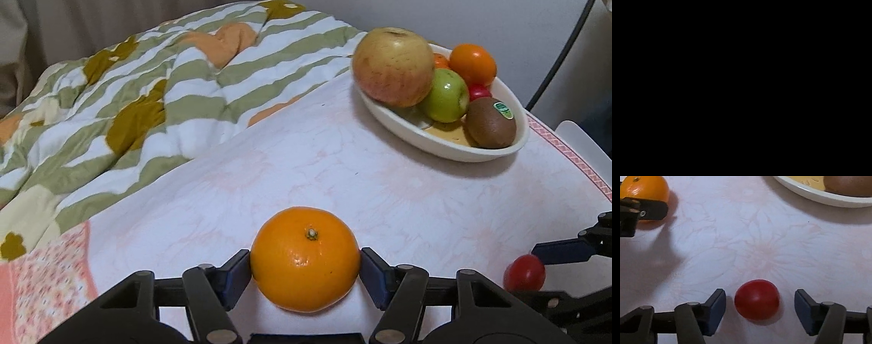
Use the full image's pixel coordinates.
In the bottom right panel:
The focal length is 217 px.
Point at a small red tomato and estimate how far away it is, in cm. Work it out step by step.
Position in the image: (757, 299)
Endpoints: (734, 303), (780, 297)
Size in pixels = √((780 − 734)² + (303 − 297)²) = 46 px
Real size ≈ 3.4 cm
Depth = focal length × real size ÷ size in pixels = 217 × 3.4 ÷ 46 = 16.0 cm
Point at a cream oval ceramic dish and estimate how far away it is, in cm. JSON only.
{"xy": [866, 201], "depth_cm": 17.3}
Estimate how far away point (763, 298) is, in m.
0.149
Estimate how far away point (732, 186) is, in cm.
23.5
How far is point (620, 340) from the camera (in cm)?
5.6
